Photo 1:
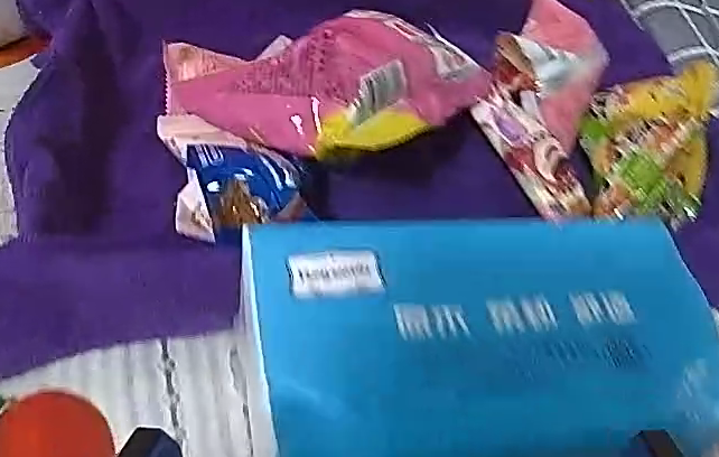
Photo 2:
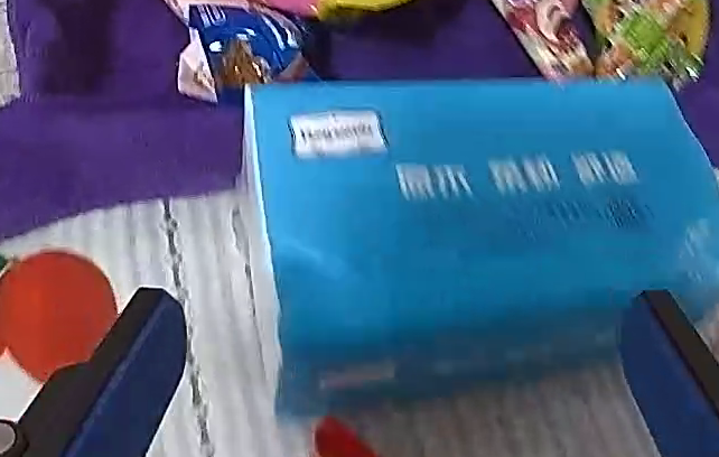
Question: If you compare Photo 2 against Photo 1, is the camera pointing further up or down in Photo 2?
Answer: Down.

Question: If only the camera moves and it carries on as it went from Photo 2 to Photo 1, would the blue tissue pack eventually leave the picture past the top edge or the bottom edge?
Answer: The bottom edge.

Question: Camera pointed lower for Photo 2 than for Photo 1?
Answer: Yes.

